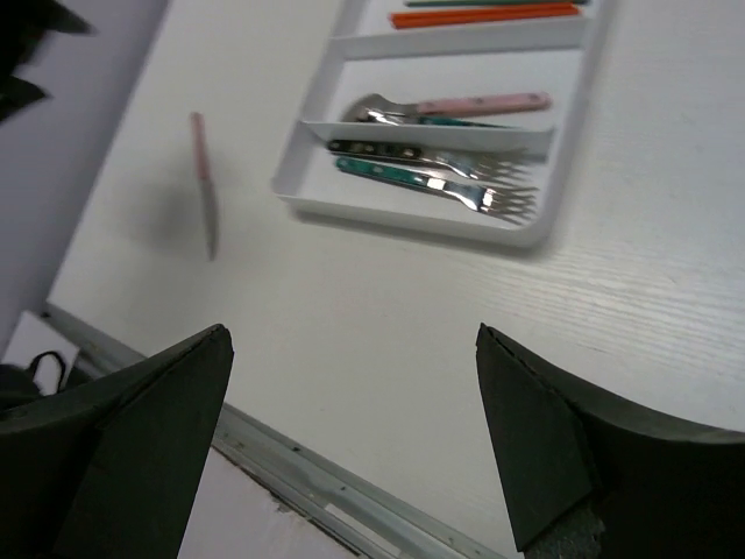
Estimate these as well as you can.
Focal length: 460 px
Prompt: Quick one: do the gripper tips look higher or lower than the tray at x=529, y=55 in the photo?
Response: lower

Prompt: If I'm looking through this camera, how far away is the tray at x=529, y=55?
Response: approximately 39.6 cm

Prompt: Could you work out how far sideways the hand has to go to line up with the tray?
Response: right: 14.1 cm

